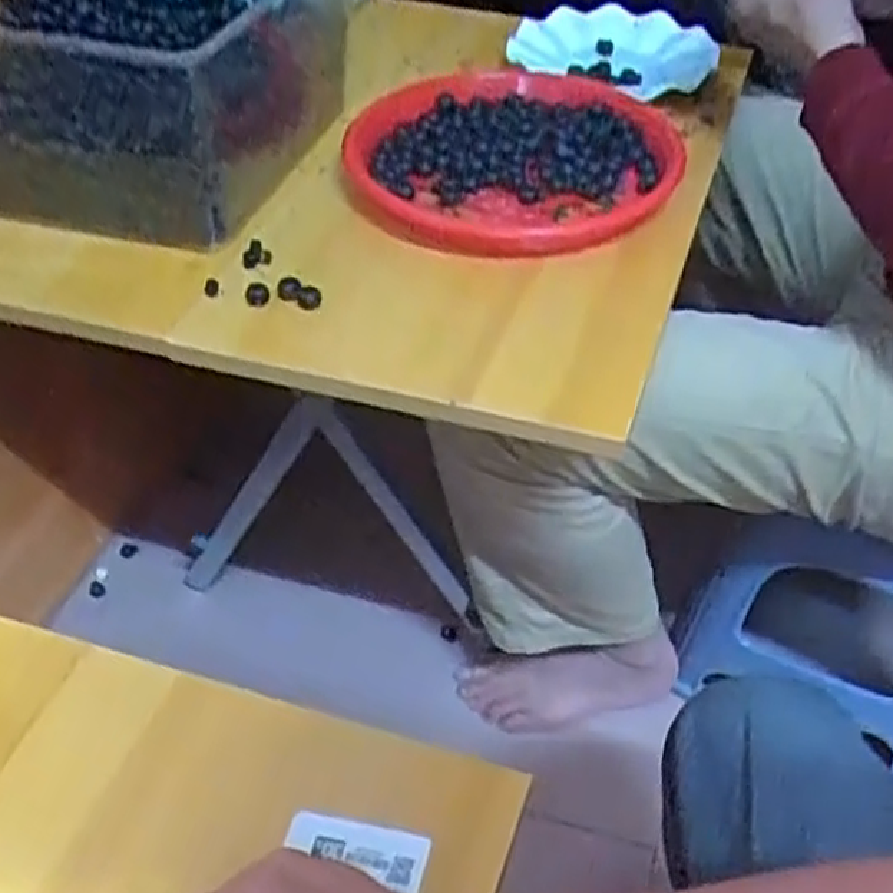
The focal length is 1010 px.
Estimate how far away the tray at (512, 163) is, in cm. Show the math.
Endpoints: (340, 163), (685, 163)
Real span: about 26.5 cm
Span in pixels = 685 - 340 = 345 px
Distance = focal length * real span / span in pixels = 1010 * 26.5 / 345 = 77.6 cm
